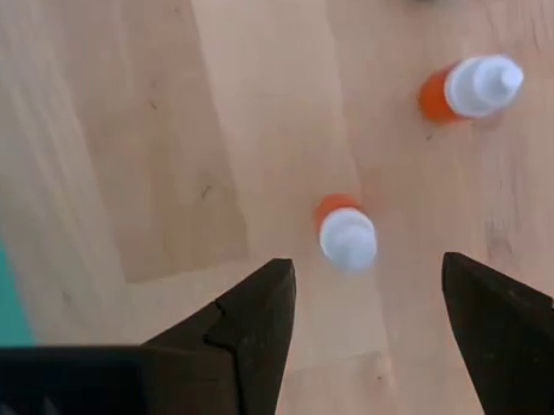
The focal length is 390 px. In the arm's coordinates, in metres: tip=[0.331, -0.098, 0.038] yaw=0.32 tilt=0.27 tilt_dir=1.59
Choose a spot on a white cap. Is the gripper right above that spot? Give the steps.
White cap: pixel (348, 233)
Where the gripper would land: (370, 266)
Offset right in the picture ≈ -0.006 m
Offset up in the picture ≈ 0.009 m
Picture right, in the arm's axes = (cos(yaw), sin(yaw)) = (cos(0.32), sin(0.32)) = (0.949, 0.315)
Picture up, in the arm's axes = (-sin(yaw), cos(yaw)) = (-0.315, 0.949)
Move = offset right × picture right + offset up × picture up = -0.006 × (0.949, 0.315) + 0.009 × (-0.315, 0.949) = (-0.009, 0.007) m
Goal = tip + move = (0.331, -0.098) + (-0.009, 0.007) = (0.322, -0.091) m
Distance to move = √((-0.009)² + 0.007²) = 0.011 m
Lined up (within 0.02 m)? 0.011 < 0.02, so yes
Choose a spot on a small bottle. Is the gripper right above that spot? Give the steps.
Small bottle: pixel (470, 90)
Where the gripper would land: (370, 266)
Offset right in the picture ≈ 0.028 m
Offset up in the picture ≈ 0.050 m
Picture right, in the arm's axes = (cos(yaw), sin(yaw)) = (cos(0.32), sin(0.32)) = (0.949, 0.315)
Picture up, in the arm's axes = (-sin(yaw), cos(yaw)) = (-0.315, 0.949)
Move = offset right × picture right + offset up × picture up = 0.028 × (0.949, 0.315) + 0.050 × (-0.315, 0.949) = (0.011, 0.056) m
Goal = tip + move = (0.331, -0.098) + (0.011, 0.056) = (0.342, -0.042) m
Distance to move = √(0.011² + 0.056²) = 0.057 m
Lined up (within 0.02 m)? 0.057 ≥ 0.02, so no
